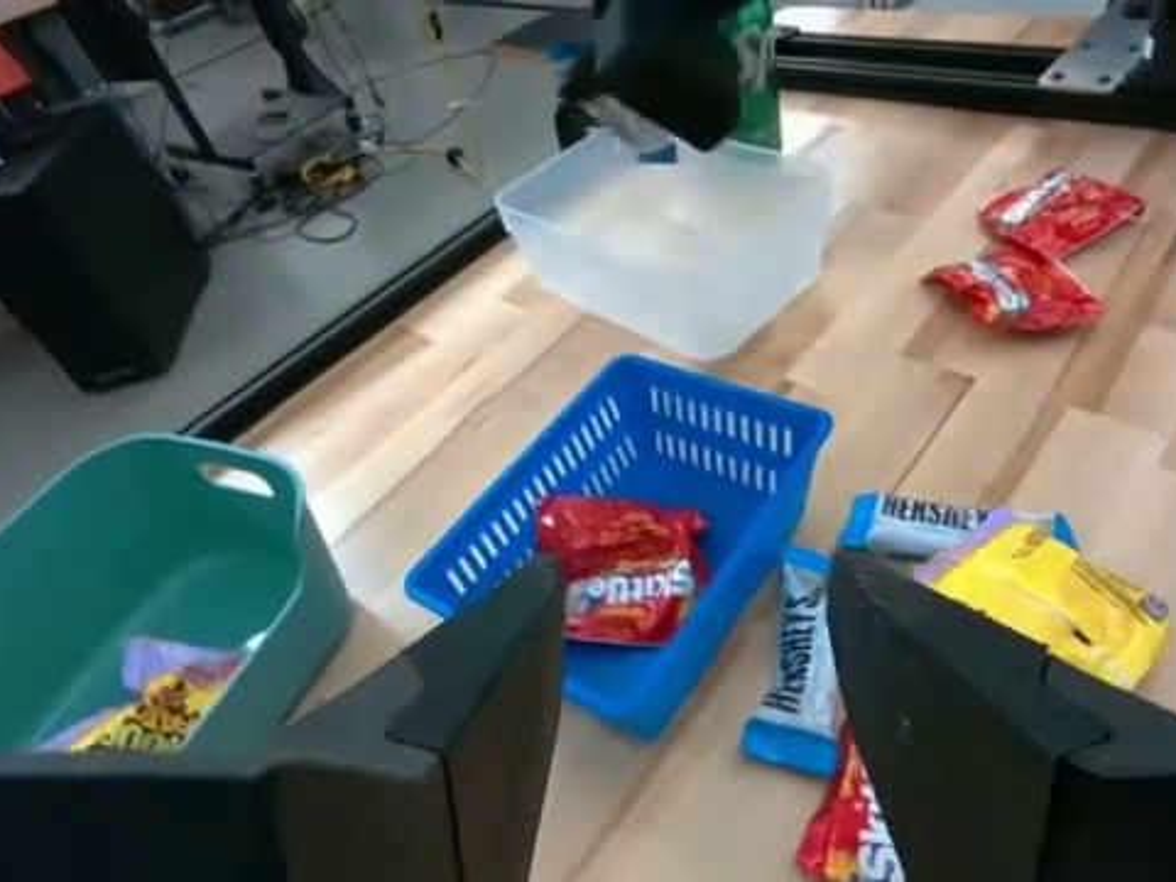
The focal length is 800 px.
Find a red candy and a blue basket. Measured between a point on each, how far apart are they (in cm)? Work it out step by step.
Red candy: pixel (623, 542), depth ≈ 34.8 cm
Blue basket: pixel (665, 437), depth ≈ 38.8 cm
Difference in the image plane ≈ 5.1 cm
Depth difference = 38.8 - 34.8 = 4.0 cm
Straight-line distance = √(difference in the image plane² + depth difference²) = √(5.1² + 4.0²) = 6.5 cm
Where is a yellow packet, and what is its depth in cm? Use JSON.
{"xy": [1015, 574], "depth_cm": 28.7}
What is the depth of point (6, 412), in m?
2.271
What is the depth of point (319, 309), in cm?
233.4
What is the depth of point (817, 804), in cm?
27.2
